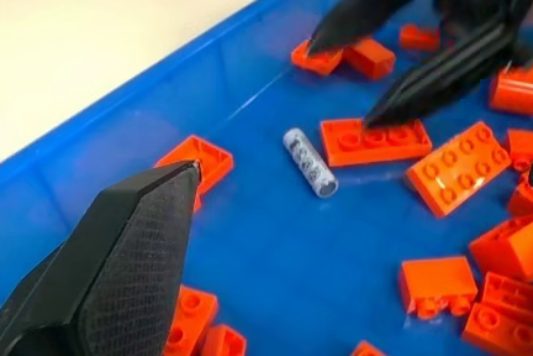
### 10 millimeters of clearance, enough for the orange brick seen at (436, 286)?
No.

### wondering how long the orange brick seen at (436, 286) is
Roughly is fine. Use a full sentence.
End to end, the orange brick seen at (436, 286) spans about 32 millimeters.

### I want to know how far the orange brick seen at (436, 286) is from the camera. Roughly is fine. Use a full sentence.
The image puts the orange brick seen at (436, 286) at a depth of 211 millimeters.

